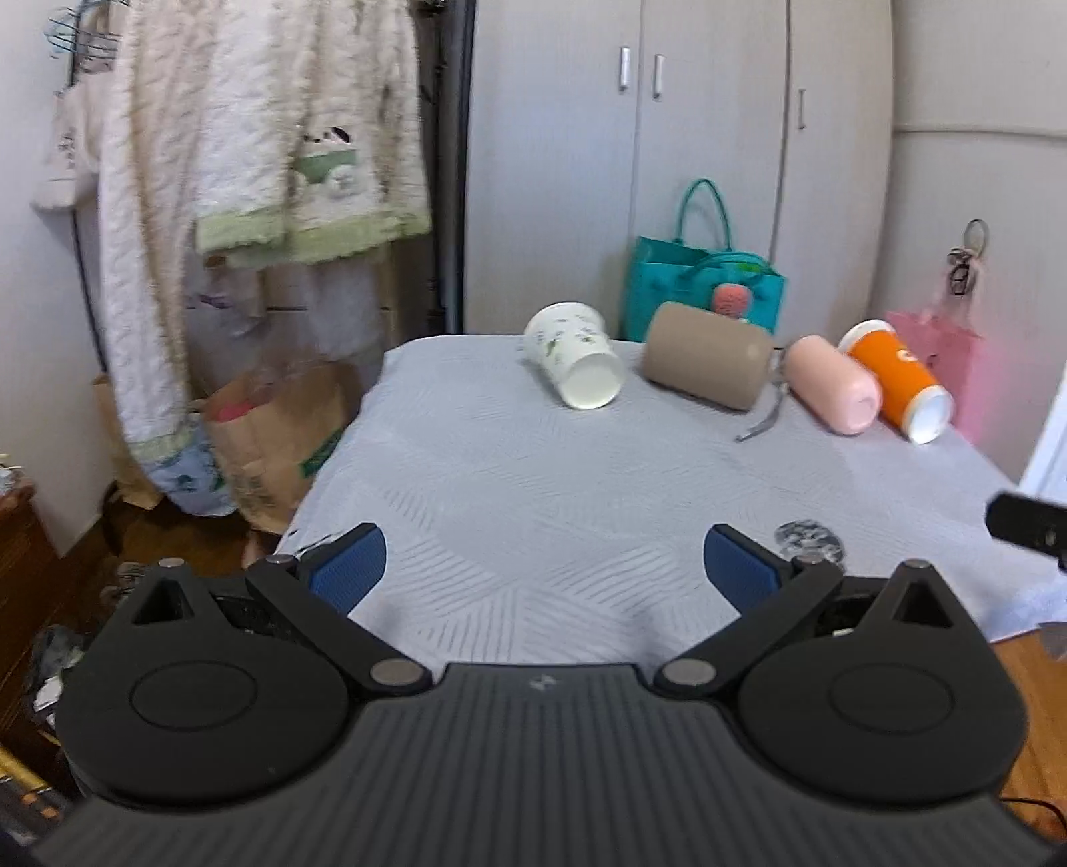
Between the teal bag @ 701,286 and the pink cup @ 831,391, the one closer to the camera is the pink cup.
Between the table @ 533,493 and the tan cup @ 706,363, the one closer to the camera is the table.
Measured across, the tan cup @ 706,363 comes to 0.076 metres.
Along the camera's viewing axis, the grey strap @ 768,421 is 0.400 metres out.
